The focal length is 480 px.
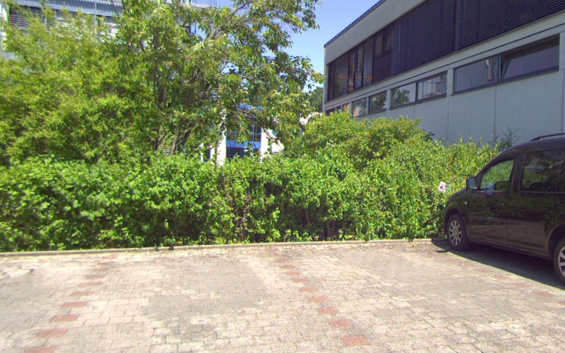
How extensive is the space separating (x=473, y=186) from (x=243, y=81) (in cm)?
628

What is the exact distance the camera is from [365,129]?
57.5 ft

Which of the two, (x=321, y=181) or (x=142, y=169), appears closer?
(x=142, y=169)

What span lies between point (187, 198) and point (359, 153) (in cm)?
1016

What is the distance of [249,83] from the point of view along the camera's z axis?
11593 mm

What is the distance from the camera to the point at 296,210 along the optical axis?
886 cm

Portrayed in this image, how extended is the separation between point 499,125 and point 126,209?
11.1 metres

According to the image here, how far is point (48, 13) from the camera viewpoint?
27.1 ft

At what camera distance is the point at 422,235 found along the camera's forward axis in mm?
8935

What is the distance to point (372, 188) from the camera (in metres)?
9.29

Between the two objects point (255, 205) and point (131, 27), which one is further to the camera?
point (131, 27)

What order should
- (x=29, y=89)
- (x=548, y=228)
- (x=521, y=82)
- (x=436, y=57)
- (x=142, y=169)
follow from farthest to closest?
1. (x=436, y=57)
2. (x=521, y=82)
3. (x=29, y=89)
4. (x=142, y=169)
5. (x=548, y=228)

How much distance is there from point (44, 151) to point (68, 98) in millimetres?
1097

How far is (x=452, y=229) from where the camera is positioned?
26.8 ft

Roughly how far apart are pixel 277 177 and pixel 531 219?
4088mm

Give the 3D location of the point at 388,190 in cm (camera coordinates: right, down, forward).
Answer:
(204, 27, 908)

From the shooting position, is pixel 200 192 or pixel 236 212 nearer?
pixel 200 192

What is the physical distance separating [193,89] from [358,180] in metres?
4.12

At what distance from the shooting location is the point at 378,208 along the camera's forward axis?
932 cm

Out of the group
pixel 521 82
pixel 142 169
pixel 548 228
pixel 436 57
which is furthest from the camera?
pixel 436 57

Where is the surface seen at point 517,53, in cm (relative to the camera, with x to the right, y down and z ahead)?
(724, -364, 1399)

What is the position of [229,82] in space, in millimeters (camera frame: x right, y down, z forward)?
(-1121, -1974, 10677)

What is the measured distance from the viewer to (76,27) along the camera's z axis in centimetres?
877
